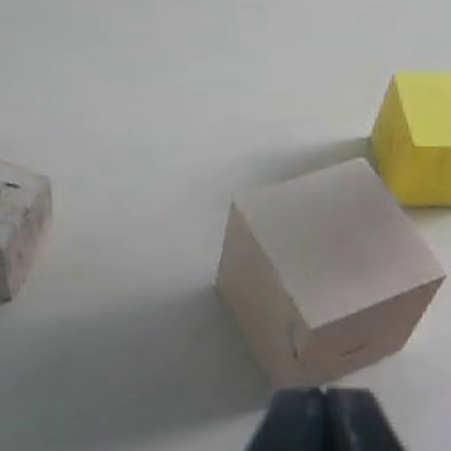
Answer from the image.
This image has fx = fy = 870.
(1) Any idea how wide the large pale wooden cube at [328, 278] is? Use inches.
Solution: Probably around 4.2 in.
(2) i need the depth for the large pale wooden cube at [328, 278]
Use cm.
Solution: About 40.8 cm from the camera.
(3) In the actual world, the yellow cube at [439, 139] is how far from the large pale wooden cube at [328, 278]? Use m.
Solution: Around 0.135 m, point to point.
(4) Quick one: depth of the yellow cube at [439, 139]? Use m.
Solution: Depth: 0.502 m.
